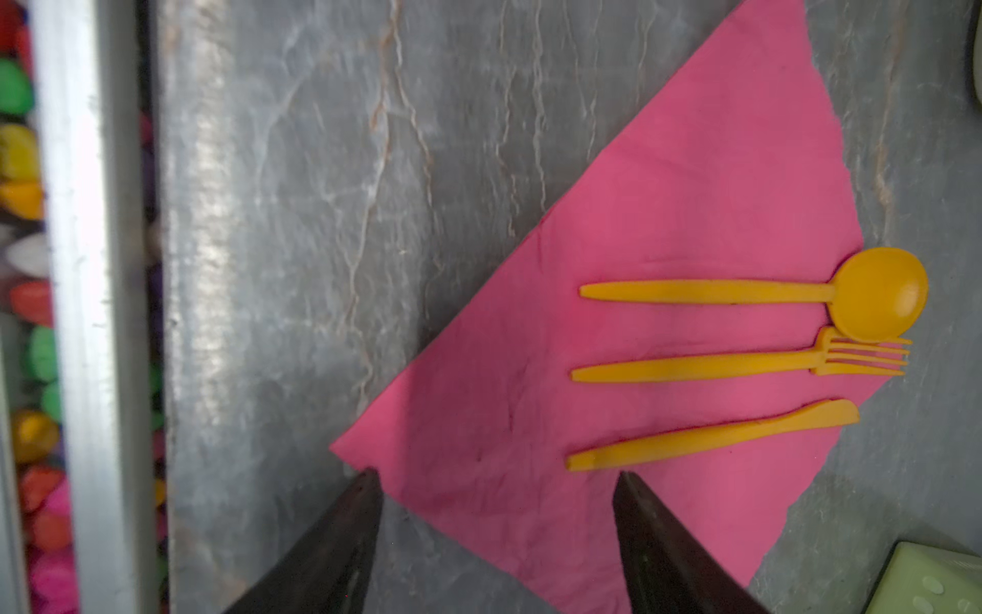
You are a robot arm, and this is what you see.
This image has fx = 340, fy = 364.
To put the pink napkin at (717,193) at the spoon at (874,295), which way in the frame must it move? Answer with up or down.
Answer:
down
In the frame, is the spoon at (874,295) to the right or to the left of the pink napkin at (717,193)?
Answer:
right
